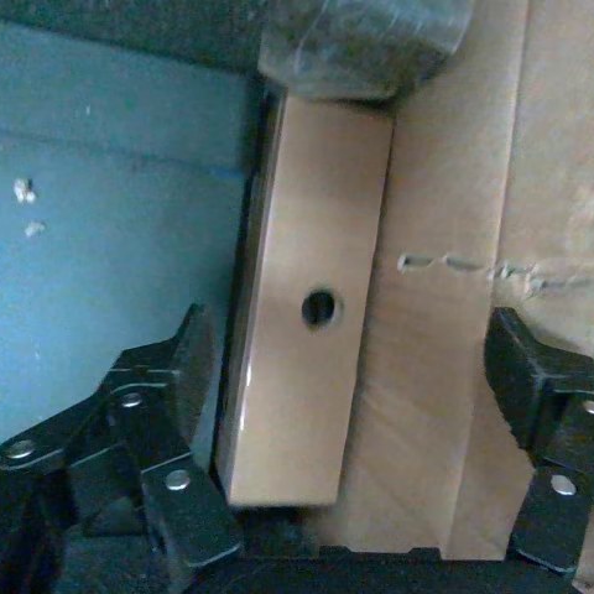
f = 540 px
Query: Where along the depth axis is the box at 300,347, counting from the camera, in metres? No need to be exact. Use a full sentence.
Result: The z-distance from the camera to the box at 300,347 is 0.22 m.
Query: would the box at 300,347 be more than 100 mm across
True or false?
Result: False.
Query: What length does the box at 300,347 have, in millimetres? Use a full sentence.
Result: The span of the box at 300,347 along its longest direction is 165 mm.
